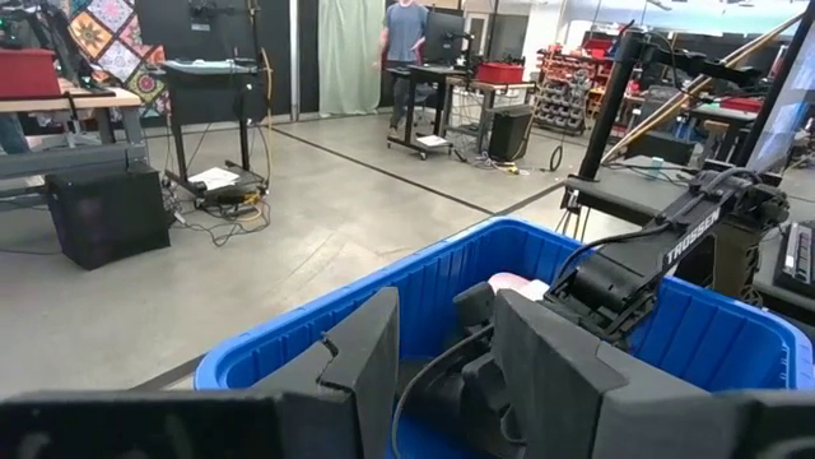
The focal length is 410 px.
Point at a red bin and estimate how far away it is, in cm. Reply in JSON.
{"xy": [29, 80], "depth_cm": 202.0}
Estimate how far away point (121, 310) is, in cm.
204.0
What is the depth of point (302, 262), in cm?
253.6
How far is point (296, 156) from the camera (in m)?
4.318
